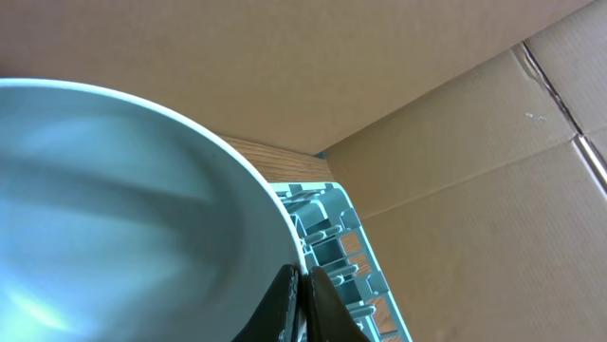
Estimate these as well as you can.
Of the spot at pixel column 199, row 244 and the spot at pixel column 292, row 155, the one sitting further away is the spot at pixel column 292, row 155.
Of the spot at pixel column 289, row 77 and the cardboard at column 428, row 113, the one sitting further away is the cardboard at column 428, row 113.
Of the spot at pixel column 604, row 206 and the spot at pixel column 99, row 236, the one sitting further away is the spot at pixel column 604, row 206.
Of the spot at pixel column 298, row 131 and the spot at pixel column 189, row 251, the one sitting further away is the spot at pixel column 298, row 131.
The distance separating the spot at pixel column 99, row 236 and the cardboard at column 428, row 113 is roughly sixty-four centimetres.
